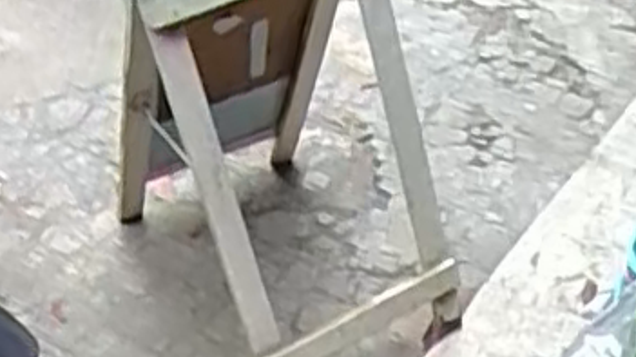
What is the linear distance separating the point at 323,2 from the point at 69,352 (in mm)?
619

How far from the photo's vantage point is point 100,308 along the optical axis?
1.657 m

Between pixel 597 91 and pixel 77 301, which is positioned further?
pixel 597 91

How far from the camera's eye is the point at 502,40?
78.24 inches

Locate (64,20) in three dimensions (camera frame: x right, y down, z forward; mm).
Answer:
(-484, -302, 2115)

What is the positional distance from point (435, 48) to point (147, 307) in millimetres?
734

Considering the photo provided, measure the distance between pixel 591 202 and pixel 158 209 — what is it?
0.693m

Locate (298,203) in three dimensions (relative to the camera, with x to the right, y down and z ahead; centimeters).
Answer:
(-3.2, 4.2, 180.0)

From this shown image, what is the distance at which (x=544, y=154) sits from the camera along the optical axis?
6.102ft

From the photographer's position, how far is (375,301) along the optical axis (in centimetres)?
157.9

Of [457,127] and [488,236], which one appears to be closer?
[488,236]

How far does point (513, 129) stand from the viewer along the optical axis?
1892 mm

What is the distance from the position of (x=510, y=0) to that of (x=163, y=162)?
0.791 metres

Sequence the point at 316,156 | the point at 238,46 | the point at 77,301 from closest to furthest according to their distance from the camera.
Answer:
the point at 238,46 < the point at 77,301 < the point at 316,156

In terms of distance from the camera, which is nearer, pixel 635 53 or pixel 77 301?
pixel 77 301

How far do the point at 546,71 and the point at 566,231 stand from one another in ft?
1.313

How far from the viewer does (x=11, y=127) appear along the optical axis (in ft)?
6.334

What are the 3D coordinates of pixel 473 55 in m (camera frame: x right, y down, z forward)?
(0.293, -0.232, 2.019)

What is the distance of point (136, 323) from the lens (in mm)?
1632

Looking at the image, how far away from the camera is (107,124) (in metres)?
1.883

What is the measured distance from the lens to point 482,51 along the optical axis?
2006 millimetres

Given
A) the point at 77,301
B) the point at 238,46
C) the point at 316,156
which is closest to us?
the point at 238,46

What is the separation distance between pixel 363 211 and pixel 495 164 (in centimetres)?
24.3
